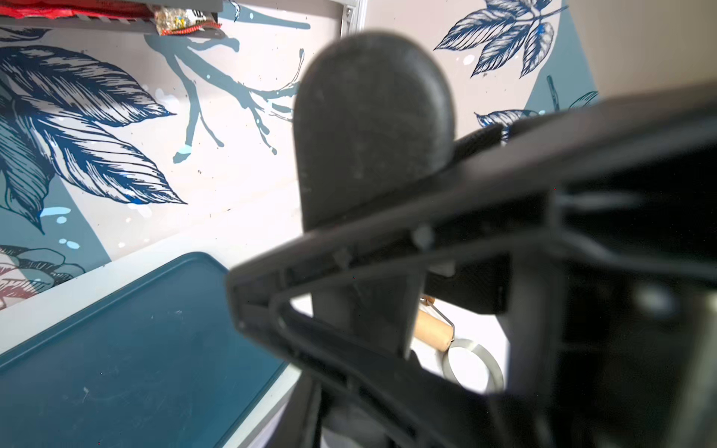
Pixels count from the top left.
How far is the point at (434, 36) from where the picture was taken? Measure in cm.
In this image, the depth of the point at (434, 36) is roughly 56.3 centimeters.
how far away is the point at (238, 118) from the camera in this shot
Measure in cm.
Measured from the camera, the point at (238, 118) is 53.3 centimeters away.
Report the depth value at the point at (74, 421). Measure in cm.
The point at (74, 421) is at a depth of 26.9 centimeters.
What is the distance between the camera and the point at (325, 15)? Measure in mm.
The estimated depth of the point at (325, 15) from the camera is 585 millimeters.
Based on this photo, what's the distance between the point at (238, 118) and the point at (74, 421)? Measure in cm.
Straight-line distance, the point at (238, 118) to the point at (74, 421): 48.5 centimeters.
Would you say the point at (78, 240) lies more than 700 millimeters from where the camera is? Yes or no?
no
